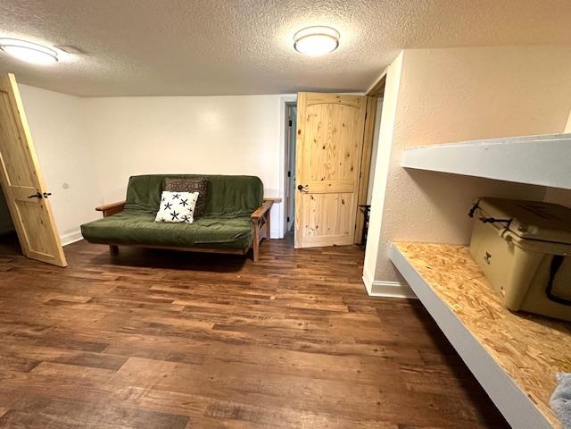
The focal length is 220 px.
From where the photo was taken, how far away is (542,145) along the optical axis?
67 centimetres

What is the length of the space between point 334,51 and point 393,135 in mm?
766

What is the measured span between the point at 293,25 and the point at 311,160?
1.54 metres

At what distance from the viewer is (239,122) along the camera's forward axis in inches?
124

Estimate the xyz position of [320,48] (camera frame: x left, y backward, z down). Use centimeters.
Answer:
(-24, -151, -113)

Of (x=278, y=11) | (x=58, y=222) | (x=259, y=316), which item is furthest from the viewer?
(x=58, y=222)

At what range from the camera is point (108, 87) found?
8.91 feet

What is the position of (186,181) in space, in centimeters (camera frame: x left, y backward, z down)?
(132, -295, -43)

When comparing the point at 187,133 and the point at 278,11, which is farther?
the point at 187,133

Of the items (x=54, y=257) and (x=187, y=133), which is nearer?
(x=54, y=257)

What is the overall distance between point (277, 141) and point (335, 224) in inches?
56.2

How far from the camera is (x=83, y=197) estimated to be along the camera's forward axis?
132 inches

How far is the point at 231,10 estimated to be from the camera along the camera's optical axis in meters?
1.20

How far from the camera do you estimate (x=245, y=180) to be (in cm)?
303

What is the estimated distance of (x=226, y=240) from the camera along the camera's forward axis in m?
2.24

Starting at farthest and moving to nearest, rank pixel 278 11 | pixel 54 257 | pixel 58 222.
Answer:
pixel 58 222 → pixel 54 257 → pixel 278 11

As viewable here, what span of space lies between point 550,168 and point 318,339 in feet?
4.70

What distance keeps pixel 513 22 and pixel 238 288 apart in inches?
103

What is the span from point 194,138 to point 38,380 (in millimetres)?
2858

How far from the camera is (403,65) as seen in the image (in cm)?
161

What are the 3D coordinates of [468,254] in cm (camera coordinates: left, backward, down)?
(-138, -167, 30)

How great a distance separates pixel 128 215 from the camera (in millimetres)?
2791

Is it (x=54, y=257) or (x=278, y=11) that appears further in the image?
(x=54, y=257)
